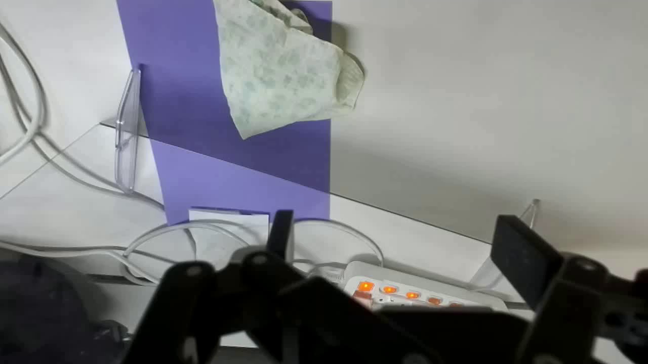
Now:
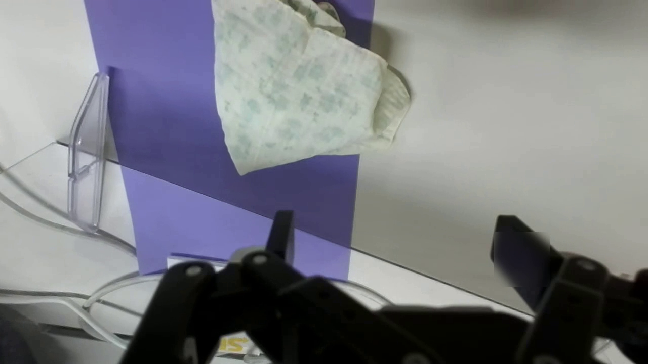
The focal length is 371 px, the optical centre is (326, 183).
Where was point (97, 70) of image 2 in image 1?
[131, 66]
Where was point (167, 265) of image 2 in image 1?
[189, 217]
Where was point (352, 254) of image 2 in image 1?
[331, 197]
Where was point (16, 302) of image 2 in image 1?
[69, 255]
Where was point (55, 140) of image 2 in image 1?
[99, 123]
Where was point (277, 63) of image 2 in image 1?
[265, 55]
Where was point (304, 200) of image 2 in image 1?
[292, 157]
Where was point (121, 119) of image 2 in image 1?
[150, 103]
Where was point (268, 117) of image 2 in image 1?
[261, 93]
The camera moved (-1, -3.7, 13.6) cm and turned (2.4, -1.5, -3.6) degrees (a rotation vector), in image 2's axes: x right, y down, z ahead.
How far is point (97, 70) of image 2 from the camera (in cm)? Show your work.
Same point in image 1: (131, 66)
Lens distortion: small
With the camera's turn undone = (131, 66) rotated by (-2.4, 1.5, 3.6) degrees = (153, 73)
Shift in x = 153 - 97 = 56 px
Pixels from centre = 153 - 326 = -173 px
Depth = (focal length · move right - pixels from centre · move ahead) / shift = (371 · (-1) - (-173) · 13.6) / 56 = (-371 - (-2352.8)) / 56 = 1981.8 / 56 = 35.4 cm
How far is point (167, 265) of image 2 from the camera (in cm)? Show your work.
Same point in image 1: (189, 217)
Lens distortion: small
With the camera's turn undone = (189, 217) rotated by (-2.4, 1.5, 3.6) degrees = (197, 224)
Shift in y = 224 - 265 = -41 px
Pixels from centre = 224 - 183 = 41 px
Depth = (focal length · move down - pixels from centre · move ahead) / shift = (371 · (-3.7) - 41 · 13.6) / (-41) = (-1372.7 - 557.6) / (-41) = -1930.3 / (-41) = 47.1 cm
